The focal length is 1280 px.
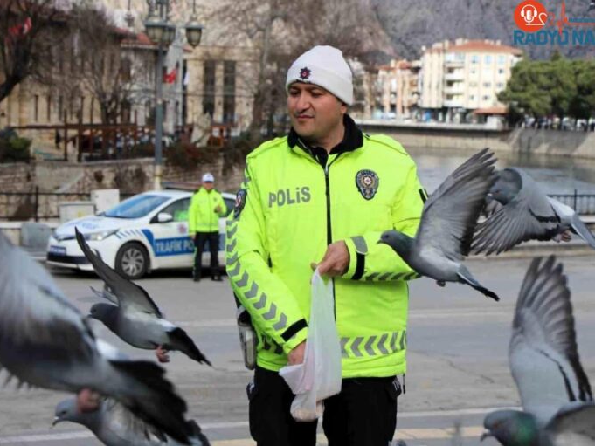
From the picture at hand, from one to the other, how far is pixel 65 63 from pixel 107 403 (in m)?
60.3

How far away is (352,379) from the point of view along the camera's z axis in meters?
4.63

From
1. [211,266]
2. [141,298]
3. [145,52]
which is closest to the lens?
[141,298]

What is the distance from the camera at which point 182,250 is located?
2070 centimetres

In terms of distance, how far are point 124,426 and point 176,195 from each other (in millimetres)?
17171

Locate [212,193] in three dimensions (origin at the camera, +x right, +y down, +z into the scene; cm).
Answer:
(-133, -47, 2008)

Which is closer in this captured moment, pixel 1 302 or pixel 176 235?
pixel 1 302

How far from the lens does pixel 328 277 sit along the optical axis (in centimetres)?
453

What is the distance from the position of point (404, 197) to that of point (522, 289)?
607mm

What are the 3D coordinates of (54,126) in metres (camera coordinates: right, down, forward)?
(-10.27, -4.06, 54.08)

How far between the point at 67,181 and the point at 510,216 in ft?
151

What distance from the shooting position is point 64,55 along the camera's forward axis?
61102 mm

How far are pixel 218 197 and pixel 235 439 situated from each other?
12031 mm

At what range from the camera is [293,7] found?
55344 millimetres

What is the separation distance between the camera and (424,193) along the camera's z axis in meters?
4.82

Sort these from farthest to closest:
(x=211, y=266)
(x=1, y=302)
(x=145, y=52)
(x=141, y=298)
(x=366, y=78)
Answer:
1. (x=145, y=52)
2. (x=366, y=78)
3. (x=211, y=266)
4. (x=141, y=298)
5. (x=1, y=302)

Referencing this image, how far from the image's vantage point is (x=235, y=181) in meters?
57.5

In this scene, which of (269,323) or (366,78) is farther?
(366,78)

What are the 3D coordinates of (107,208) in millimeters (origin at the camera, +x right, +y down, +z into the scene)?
(-4076, -318, 27391)

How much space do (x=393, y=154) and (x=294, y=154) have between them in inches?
14.6

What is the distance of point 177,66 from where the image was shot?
74.2m

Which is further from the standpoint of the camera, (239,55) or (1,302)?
(239,55)

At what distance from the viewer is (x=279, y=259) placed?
184 inches
